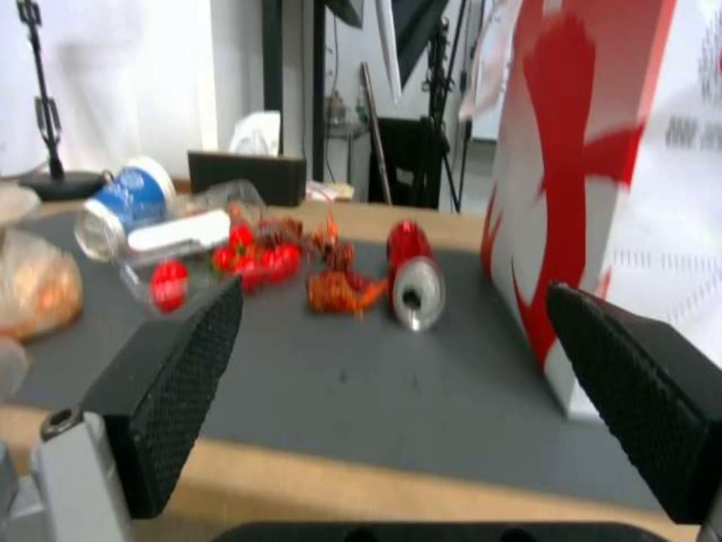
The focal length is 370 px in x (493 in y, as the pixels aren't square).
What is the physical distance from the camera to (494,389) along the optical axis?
0.988 feet

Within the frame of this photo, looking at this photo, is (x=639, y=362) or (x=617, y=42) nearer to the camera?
(x=639, y=362)

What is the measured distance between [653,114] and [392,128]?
2.579 m

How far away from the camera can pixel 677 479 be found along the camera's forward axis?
0.248 feet

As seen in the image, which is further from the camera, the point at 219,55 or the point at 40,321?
the point at 219,55

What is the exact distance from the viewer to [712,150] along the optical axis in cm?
21.5

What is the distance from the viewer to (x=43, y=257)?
1.062 feet

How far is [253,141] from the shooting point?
2.548ft

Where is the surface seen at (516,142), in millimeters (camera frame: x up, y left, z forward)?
(103, -165, 385)

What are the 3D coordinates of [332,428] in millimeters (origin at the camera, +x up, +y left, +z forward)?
(-84, 21, 257)

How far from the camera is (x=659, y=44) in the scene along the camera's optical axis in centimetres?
20.3

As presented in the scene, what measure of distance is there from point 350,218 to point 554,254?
1.542 feet

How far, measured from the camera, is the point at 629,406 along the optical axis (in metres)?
0.088

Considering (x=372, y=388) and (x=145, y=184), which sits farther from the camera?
(x=145, y=184)

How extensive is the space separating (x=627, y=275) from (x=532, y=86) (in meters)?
0.172

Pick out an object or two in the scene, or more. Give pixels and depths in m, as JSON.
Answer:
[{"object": "red-and-white takeout bag", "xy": [601, 172], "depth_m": 0.247}, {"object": "shiny red wrapper", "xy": [412, 272], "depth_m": 0.366}]

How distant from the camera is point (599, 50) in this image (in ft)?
0.818

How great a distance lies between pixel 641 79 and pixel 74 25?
107.0cm
